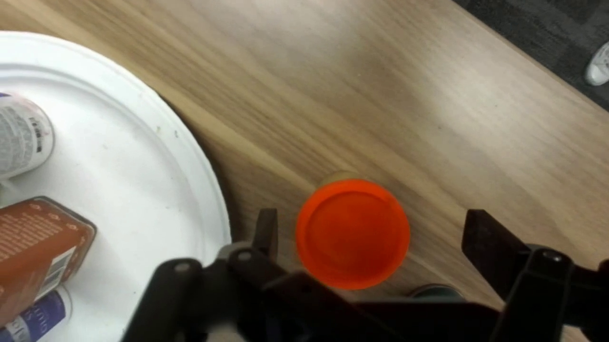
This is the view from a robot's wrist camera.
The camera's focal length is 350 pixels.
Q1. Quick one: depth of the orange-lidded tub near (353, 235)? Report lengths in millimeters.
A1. I'd say 159 millimetres.

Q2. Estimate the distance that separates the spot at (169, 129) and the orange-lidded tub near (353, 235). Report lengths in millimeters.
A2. I'd say 108 millimetres.

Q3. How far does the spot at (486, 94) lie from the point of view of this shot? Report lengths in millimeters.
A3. The camera is 194 millimetres from the spot at (486, 94).

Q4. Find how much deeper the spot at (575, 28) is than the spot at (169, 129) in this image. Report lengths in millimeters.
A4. 997 millimetres more distance.

